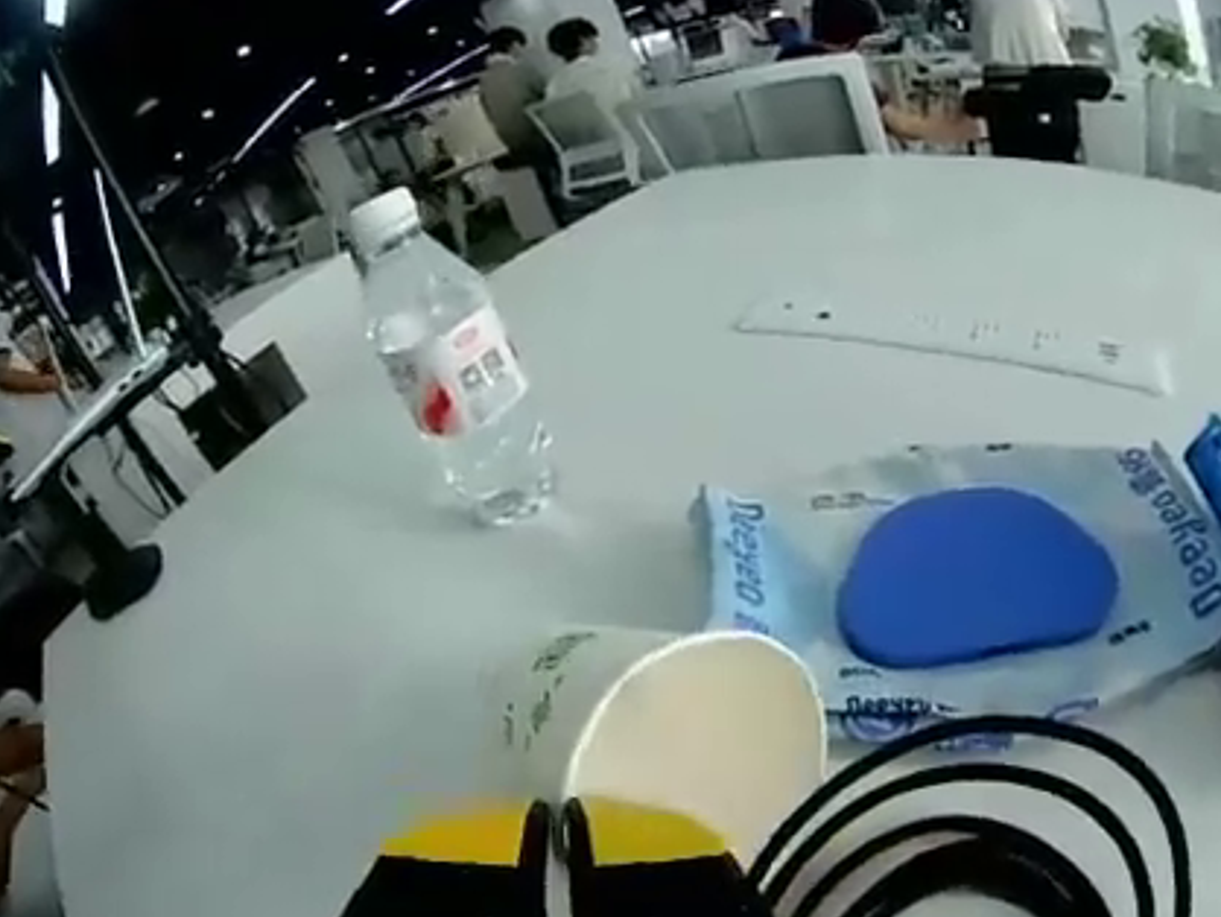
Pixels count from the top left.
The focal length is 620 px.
Which way along the image's horizontal axis does the paper cup near <702, 728> need to go to meet the white strip near <305, 86>? Reply with left or right.
Answer: left
Taking the bottle near <436, 328> as the reference point, is the paper cup near <702, 728> to the right or to the left in the picture?
Answer: right
With the gripper fingers opening to 3 in, is the bottle near <436, 328> too wide to fit between them?
Answer: no
depth check: moving the white strip near <305, 86> to the bottle near <436, 328>, does it go closer to the camera or farther from it?
Answer: closer
The bottle near <436, 328> remains still. In the picture, must the white strip near <305, 86> travel down or up to get to it?
Answer: down
Looking at the white strip near <305, 86>, would the paper cup near <702, 728> have to come closer to the camera or go farther from it to end up there?
Answer: farther
